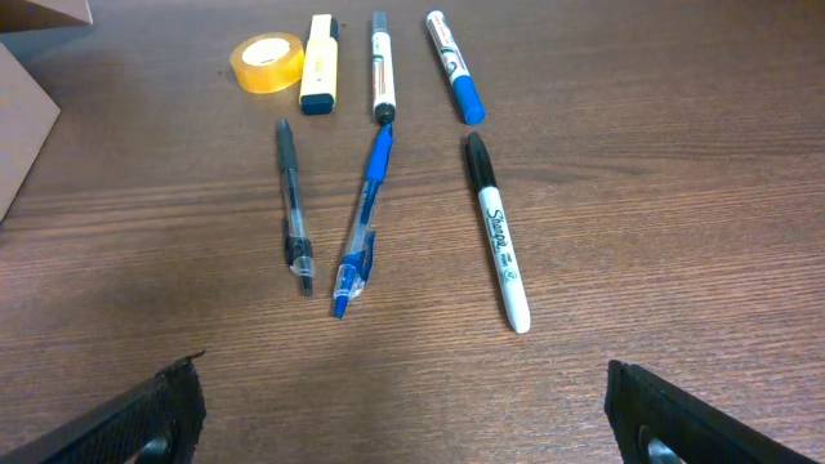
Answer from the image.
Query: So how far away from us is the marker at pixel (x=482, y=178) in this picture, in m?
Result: About 0.25 m
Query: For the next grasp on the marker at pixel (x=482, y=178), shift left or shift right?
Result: Right
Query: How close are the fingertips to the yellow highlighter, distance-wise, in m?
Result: About 0.27 m
